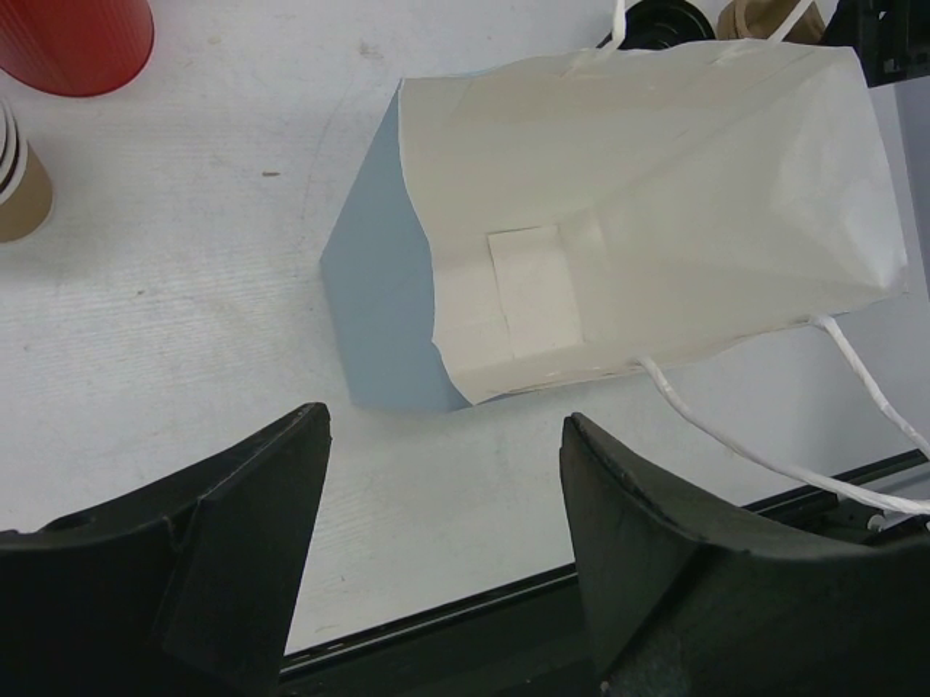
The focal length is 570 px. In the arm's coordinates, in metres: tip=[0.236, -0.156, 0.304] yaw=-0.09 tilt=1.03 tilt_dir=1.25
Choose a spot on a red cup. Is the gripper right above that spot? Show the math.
Red cup: at (63, 47)
Going straight down, the gripper lands at: (318, 412)
Offset right in the picture ≈ -0.160 m
Offset up in the picture ≈ 0.207 m
Picture right, in the arm's axes = (cos(yaw), sin(yaw)) = (cos(-0.09), sin(-0.09)) = (0.996, -0.090)
Picture up, in the arm's axes = (-sin(yaw), cos(yaw)) = (0.090, 0.996)
Move = offset right × picture right + offset up × picture up = -0.160 × (0.996, -0.090) + 0.207 × (0.090, 0.996) = (-0.141, 0.221) m
Goal = tip + move = (0.236, -0.156) + (-0.141, 0.221) = (0.095, 0.065) m
Distance to move = √((-0.141)² + 0.221²) = 0.262 m
Lined up (within 0.02 m)? 0.262 ≥ 0.02, so no
